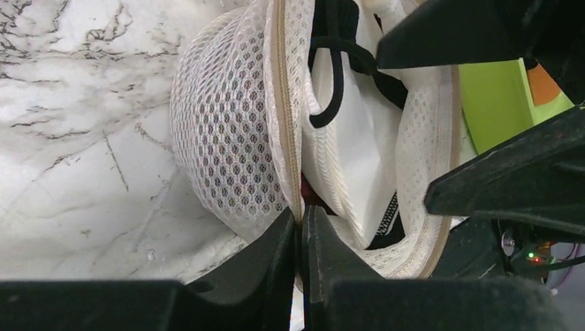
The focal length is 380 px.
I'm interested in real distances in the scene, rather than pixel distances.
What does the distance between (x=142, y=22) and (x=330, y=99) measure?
0.125m

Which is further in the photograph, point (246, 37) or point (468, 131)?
point (468, 131)

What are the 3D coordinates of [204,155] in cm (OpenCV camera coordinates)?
(-3.5, -0.4, 15.9)

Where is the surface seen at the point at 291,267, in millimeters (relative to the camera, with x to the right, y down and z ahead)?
(0, 27, 102)

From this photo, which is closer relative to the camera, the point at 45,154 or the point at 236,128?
the point at 236,128

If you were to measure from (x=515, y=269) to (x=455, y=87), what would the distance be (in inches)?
13.03

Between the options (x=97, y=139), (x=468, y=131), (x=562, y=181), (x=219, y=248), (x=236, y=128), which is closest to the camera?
(x=562, y=181)

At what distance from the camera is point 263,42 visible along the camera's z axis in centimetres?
14.3

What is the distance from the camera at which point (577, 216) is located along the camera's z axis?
0.110 metres

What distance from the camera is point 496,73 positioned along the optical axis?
1.097 ft

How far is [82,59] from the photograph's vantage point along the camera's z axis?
0.194 meters

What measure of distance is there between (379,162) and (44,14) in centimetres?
17.4

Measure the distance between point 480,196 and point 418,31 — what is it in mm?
82

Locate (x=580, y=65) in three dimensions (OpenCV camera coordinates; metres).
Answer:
(0.118, -0.041, 0.147)

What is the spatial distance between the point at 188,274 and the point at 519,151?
18.0 cm

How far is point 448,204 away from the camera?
0.110 meters

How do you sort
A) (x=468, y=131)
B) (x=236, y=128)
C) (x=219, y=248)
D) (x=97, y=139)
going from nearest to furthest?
(x=236, y=128)
(x=97, y=139)
(x=219, y=248)
(x=468, y=131)

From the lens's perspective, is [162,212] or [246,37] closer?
[246,37]

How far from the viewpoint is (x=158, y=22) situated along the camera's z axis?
217 mm

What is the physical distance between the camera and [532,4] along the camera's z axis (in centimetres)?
15.1

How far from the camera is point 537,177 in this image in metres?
0.102

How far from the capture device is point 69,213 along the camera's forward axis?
0.186 m

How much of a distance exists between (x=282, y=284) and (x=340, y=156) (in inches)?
3.69
